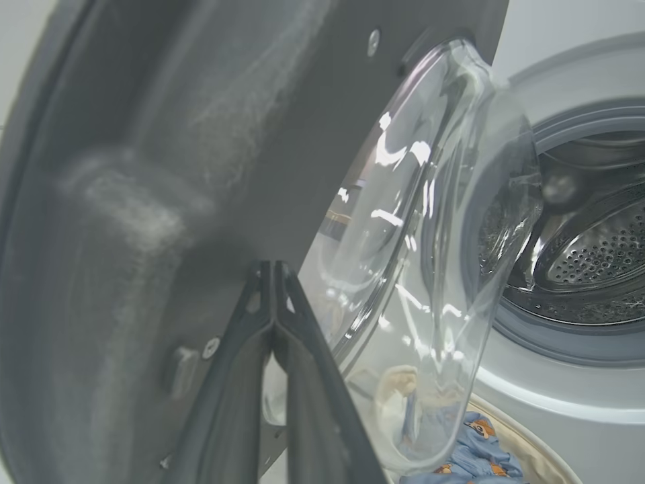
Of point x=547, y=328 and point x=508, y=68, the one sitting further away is point x=547, y=328.
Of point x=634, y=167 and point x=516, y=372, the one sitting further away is point x=634, y=167.
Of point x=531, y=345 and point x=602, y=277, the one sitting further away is point x=602, y=277.
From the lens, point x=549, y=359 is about 47.4 cm away.
